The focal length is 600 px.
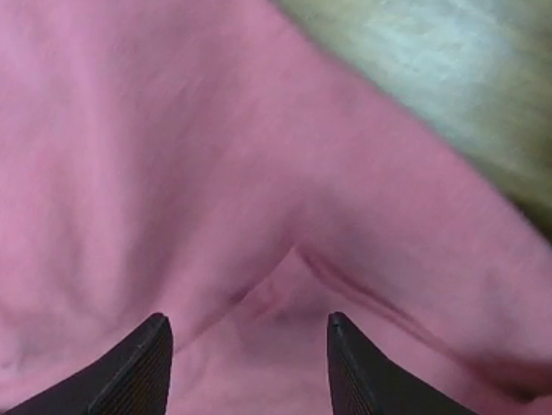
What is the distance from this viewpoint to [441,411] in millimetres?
84

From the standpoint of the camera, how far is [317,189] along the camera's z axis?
0.492ft

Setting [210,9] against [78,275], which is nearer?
[210,9]

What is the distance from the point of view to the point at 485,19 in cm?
14.5

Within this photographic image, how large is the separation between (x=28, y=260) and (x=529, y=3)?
14.2 centimetres

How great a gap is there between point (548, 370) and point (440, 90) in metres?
0.07

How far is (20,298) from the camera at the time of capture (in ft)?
0.53

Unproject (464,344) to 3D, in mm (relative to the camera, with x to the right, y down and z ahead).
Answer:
(49, 36, 155)

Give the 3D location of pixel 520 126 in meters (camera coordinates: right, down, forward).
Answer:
(0.062, -0.020, 0.153)

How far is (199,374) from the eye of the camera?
164 millimetres

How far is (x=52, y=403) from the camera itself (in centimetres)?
8.8

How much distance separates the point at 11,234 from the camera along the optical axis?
0.526 ft

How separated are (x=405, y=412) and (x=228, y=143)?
85 millimetres

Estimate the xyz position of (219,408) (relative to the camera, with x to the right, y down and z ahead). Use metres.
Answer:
(-0.016, 0.058, 0.169)

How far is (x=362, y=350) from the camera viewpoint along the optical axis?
115mm

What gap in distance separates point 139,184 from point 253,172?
0.03 m

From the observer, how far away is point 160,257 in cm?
15.7

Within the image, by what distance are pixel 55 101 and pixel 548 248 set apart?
0.409 feet

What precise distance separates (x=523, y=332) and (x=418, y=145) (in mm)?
52
